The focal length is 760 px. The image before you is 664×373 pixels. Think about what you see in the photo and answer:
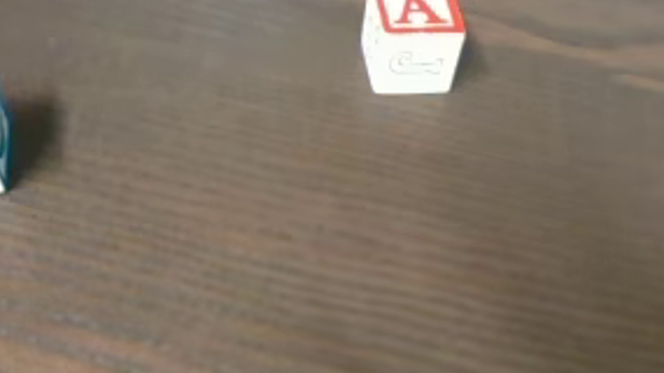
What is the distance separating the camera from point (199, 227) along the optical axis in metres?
0.239

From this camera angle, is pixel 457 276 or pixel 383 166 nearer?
pixel 457 276

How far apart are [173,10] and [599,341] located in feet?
0.638

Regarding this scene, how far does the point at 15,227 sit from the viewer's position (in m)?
0.236

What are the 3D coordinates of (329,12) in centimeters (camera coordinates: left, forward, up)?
(0.0, 30.2, 6.8)

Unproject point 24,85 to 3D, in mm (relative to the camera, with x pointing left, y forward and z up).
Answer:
(101, 267, 34)

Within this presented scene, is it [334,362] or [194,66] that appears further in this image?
[194,66]

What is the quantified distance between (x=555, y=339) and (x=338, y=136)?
10.0 centimetres

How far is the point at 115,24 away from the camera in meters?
0.288

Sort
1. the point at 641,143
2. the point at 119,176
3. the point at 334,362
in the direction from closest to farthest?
the point at 334,362 < the point at 119,176 < the point at 641,143

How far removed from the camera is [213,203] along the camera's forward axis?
24.4 centimetres

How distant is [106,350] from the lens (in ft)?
0.703

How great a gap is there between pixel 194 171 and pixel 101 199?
0.029 m

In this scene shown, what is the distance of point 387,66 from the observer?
267 millimetres

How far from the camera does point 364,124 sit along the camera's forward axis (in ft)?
0.882

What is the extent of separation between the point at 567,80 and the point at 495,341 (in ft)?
0.395

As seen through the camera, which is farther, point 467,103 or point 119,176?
point 467,103

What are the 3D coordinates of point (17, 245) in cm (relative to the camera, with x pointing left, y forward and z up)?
(9.0, 23.2, -1.7)

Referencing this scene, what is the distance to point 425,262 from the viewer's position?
237 millimetres

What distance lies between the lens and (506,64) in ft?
0.962

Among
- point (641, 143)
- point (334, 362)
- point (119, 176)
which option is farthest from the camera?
point (641, 143)

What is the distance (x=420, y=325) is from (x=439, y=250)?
0.027 m

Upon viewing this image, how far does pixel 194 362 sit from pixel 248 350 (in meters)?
0.015
